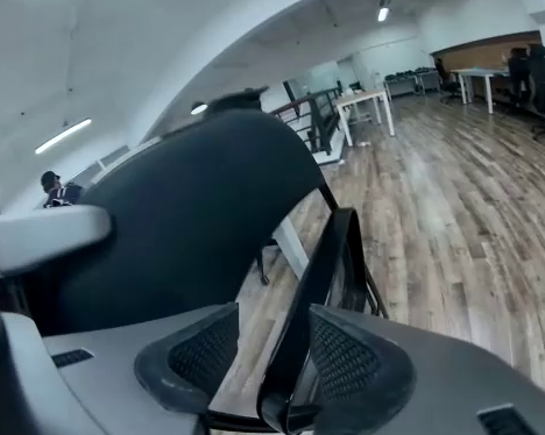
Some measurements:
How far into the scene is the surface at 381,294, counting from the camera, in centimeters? about 80.8 cm
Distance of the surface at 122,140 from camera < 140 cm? no
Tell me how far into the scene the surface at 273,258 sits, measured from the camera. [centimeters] about 142.3 cm
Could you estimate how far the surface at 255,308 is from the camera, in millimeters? about 1105 mm
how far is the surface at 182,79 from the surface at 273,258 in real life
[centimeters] about 328.9 cm
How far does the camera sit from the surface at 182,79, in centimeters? about 237.4 cm
